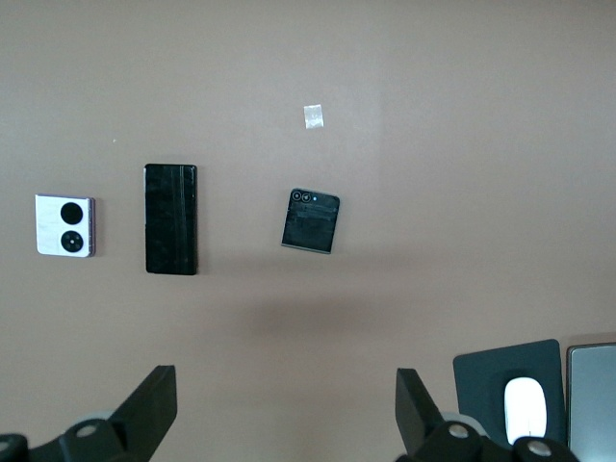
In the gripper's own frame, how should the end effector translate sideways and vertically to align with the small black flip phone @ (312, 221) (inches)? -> right 0.5 in and up 1.9 in
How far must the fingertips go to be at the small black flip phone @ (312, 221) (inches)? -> 14.6 in
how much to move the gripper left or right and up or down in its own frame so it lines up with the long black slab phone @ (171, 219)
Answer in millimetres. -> left 186 mm and up 52 mm
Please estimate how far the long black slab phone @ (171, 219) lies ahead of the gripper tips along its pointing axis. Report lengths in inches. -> 14.3 in
